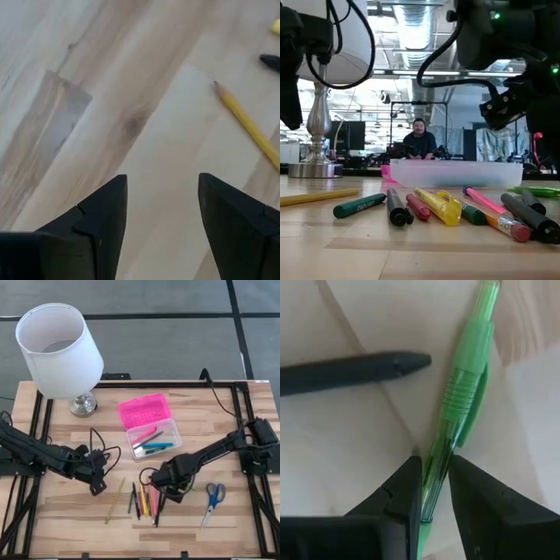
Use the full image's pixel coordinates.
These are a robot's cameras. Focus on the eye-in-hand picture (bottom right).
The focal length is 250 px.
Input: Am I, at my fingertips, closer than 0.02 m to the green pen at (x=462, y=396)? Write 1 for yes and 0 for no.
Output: 0
